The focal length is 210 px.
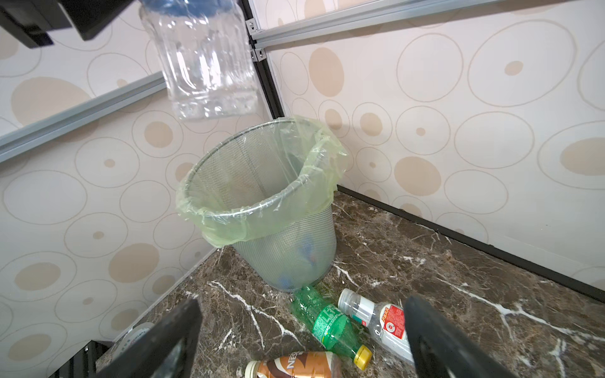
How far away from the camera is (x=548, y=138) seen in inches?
12.24

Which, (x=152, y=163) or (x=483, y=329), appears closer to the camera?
(x=483, y=329)

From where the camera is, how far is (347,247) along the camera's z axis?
528 mm

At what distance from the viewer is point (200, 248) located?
0.669m

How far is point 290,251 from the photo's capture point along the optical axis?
386mm

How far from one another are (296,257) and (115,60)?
511 mm

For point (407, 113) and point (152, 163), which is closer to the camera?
point (407, 113)

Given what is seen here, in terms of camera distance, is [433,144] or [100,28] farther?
[433,144]

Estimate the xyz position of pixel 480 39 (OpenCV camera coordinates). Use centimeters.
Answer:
(25.3, -19.5, 29.7)

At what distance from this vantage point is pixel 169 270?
61.8cm

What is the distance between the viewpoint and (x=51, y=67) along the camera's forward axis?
0.368 metres

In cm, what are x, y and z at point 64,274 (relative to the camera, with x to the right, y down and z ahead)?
(-51.2, 17.6, 45.7)

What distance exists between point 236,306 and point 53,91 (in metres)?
0.523

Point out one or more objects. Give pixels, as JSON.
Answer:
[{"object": "green-lined mesh bin", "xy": [261, 209]}]

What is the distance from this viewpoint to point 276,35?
0.508 metres

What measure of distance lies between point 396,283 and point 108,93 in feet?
2.207

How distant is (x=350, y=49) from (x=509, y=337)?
1.796 ft

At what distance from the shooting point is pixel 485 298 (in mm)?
382
